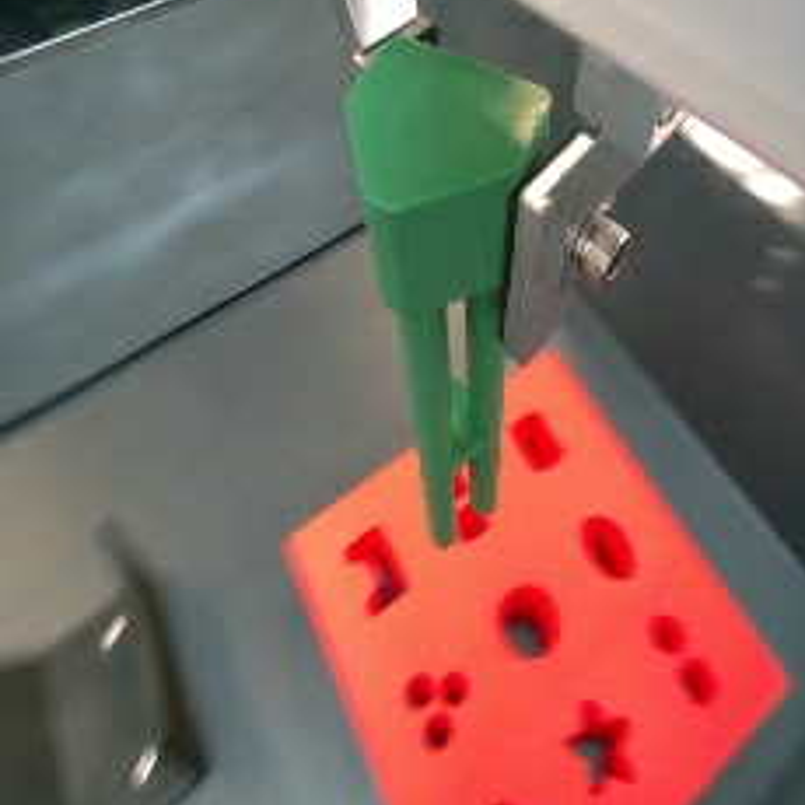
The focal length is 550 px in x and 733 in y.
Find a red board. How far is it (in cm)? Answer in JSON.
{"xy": [575, 645], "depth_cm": 33.9}
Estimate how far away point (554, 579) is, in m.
0.358
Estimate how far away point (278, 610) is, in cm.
40.0
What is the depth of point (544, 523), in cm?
37.6
